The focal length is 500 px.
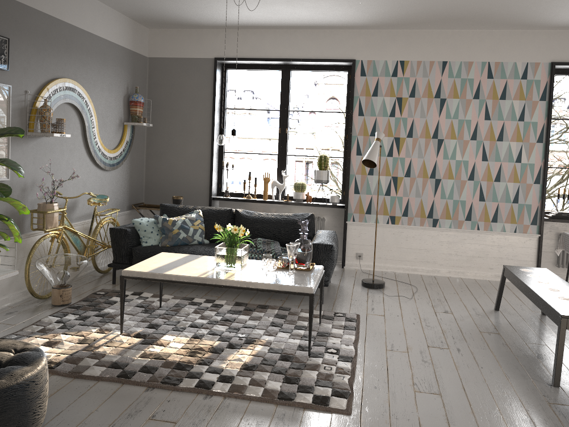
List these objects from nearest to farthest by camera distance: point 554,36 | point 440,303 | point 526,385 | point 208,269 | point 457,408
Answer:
point 457,408 < point 526,385 < point 208,269 < point 440,303 < point 554,36

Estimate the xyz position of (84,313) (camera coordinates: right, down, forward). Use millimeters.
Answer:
(-1669, 829, 4280)

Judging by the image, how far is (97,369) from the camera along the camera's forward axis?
3.23 meters

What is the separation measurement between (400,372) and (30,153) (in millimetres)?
3643

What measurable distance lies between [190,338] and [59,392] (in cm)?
106

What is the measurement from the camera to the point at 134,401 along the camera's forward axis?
2914mm

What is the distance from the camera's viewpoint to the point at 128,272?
378 centimetres

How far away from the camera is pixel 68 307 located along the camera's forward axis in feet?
14.4

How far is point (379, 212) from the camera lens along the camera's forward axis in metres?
6.31

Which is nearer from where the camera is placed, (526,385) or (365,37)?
(526,385)

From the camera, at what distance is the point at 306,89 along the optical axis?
1450 inches

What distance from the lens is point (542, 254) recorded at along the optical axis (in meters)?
6.30

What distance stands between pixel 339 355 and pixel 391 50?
397cm

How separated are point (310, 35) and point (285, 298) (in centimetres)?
333

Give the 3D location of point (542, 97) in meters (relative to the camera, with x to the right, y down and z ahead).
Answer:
(3.04, -1.37, 5.82)

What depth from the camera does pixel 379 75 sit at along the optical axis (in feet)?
20.1

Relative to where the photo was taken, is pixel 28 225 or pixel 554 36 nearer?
pixel 28 225

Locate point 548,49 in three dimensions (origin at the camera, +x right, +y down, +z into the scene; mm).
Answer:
(3094, -1921, 5744)

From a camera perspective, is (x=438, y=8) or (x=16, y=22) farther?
(x=438, y=8)

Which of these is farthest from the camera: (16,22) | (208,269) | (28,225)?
(28,225)

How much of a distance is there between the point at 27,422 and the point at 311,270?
2.20 metres

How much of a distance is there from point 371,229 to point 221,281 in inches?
123

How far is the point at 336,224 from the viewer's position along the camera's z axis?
6713 millimetres
